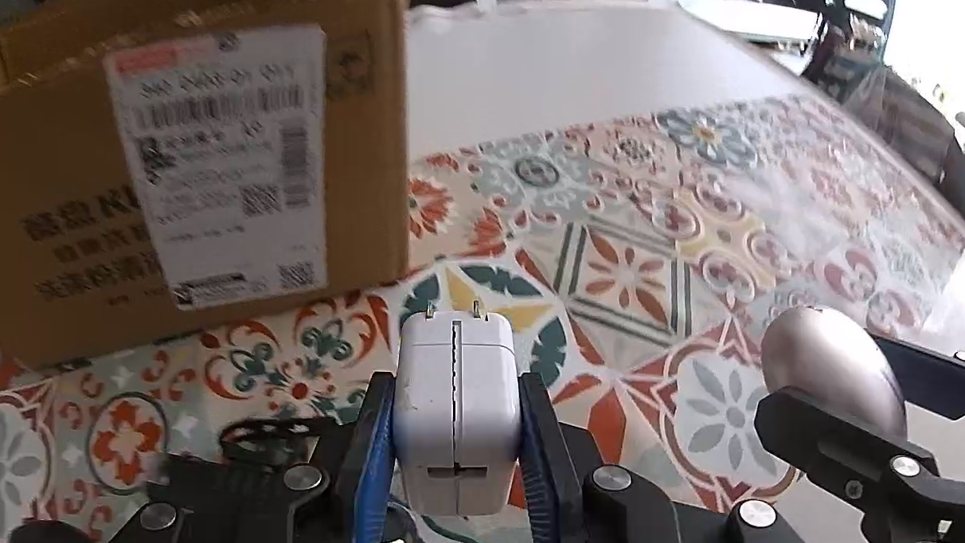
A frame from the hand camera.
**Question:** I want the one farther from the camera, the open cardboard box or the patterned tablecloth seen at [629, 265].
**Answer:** the patterned tablecloth

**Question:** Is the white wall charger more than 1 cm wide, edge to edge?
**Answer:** yes

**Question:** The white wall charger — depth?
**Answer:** 11 cm

